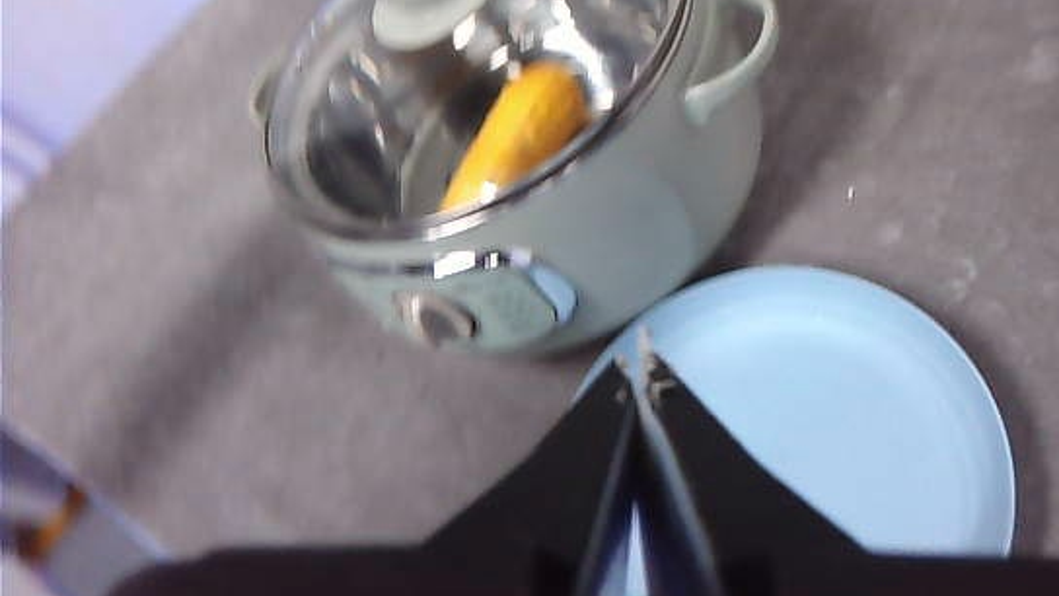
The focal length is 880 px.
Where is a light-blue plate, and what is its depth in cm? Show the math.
Location: (832, 378)
Edges: (669, 296), (1014, 498)
Size in the image = √((1014 − 669)² + (498 − 296)²) = 400 px
Real size ≈ 17.6 cm
Depth = focal length × real size ÷ size in the image = 880 × 17.6 ÷ 400 = 38.7 cm
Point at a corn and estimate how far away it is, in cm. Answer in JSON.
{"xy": [538, 113], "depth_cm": 46.6}
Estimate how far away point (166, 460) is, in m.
0.535
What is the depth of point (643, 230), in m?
0.405
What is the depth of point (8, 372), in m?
0.639
